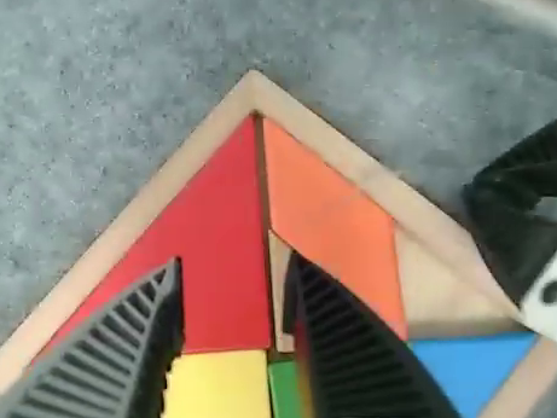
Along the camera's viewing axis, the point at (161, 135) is 18 centimetres out.
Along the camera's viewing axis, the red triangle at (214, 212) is 16 centimetres out.
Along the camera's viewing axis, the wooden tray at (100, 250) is 16 centimetres out.
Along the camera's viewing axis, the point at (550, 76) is 18 centimetres out.
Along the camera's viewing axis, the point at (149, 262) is 16 centimetres out.
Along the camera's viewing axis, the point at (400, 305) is 16 centimetres out.
